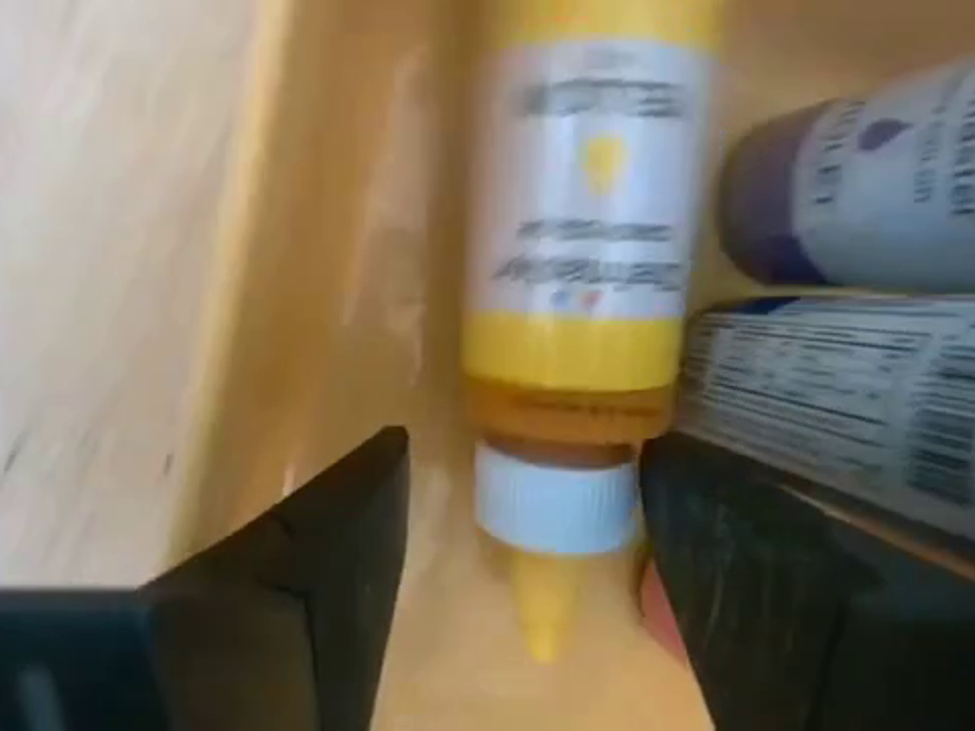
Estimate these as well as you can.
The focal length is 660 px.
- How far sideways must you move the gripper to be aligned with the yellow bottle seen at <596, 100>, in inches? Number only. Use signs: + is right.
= +0.3
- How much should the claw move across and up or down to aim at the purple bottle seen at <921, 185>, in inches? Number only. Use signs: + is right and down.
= [+1.8, -1.9]
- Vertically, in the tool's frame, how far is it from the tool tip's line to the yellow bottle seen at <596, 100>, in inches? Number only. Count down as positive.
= -2.3
